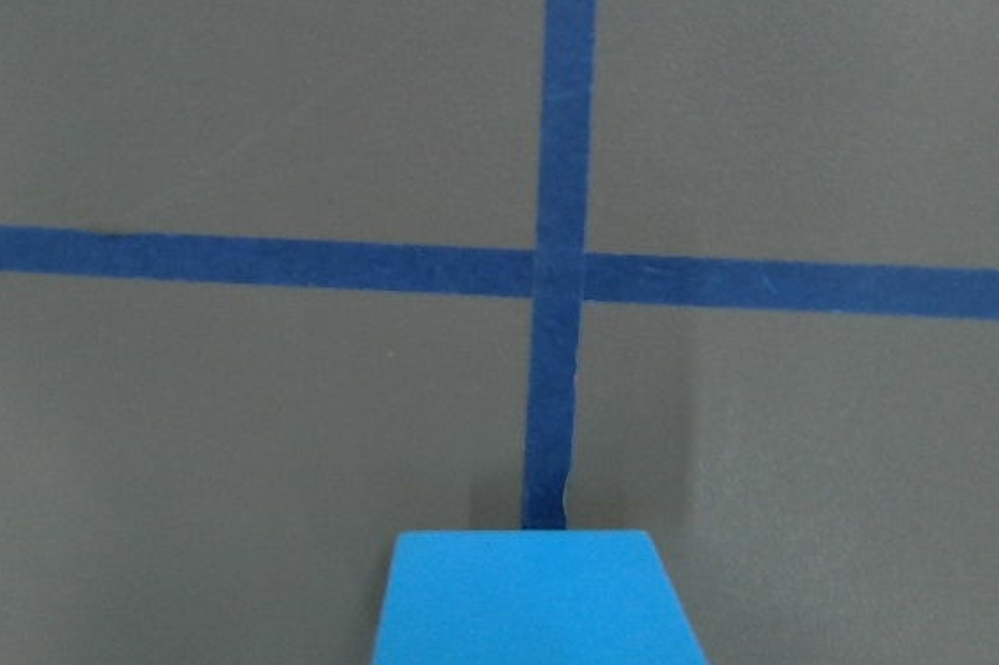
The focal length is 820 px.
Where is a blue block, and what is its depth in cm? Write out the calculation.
Location: (510, 628)
Endpoints: (380, 629), (689, 629)
Size in pixels = 689 - 380 = 309 px
Physical size ≈ 4.7 cm
Depth = focal length × physical size / size in pixels = 820 × 4.7 / 309 = 12.5 cm
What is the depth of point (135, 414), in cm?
18.0
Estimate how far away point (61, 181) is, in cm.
17.5
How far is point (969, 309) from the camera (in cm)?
16.2
